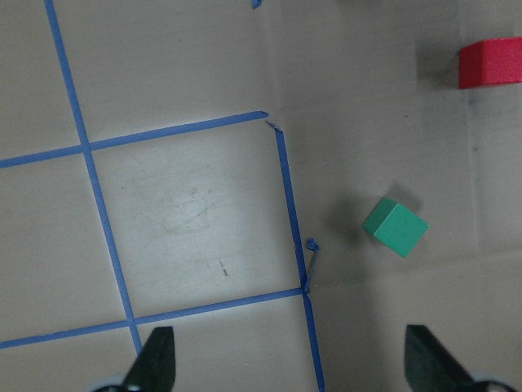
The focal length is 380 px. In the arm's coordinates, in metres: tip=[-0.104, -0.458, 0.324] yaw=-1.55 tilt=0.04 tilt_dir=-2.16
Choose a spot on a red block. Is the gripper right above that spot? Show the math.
Red block: at (490, 61)
Going straight down, the gripper lands at: (266, 207)
Offset right in the picture ~ 0.250 m
Offset up in the picture ~ 0.165 m
Picture right, in the arm's axes = (cos(yaw), sin(yaw)) = (cos(-1.55), sin(-1.55)) = (0.021, -1.000)
Picture up, in the arm's axes = (-sin(yaw), cos(yaw)) = (1.000, 0.021)
Move = offset right * picture right + offset up * picture up = 0.250 * (0.021, -1.000) + 0.165 * (1.000, 0.021) = (0.170, -0.247) m
Target = tip + move = (-0.104, -0.458) + (0.170, -0.247) = (0.066, -0.705) m
Distance to move = sqrt(0.170**2 + (-0.247)**2) = 0.300 m
Lined up (within 0.02 m)? 0.300 >= 0.02, so no
